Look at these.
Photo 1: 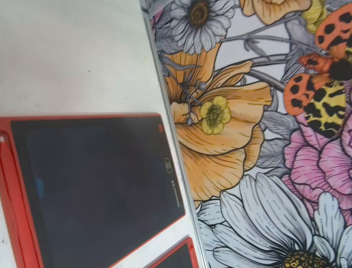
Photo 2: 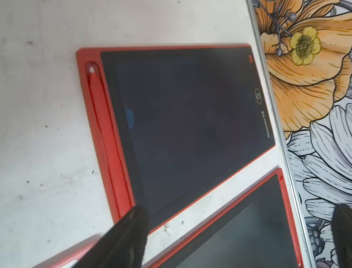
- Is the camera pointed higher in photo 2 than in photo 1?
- no
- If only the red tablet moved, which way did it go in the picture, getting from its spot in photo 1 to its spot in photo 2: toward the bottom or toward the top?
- toward the top
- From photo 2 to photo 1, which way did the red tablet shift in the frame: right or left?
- left
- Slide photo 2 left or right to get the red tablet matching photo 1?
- left
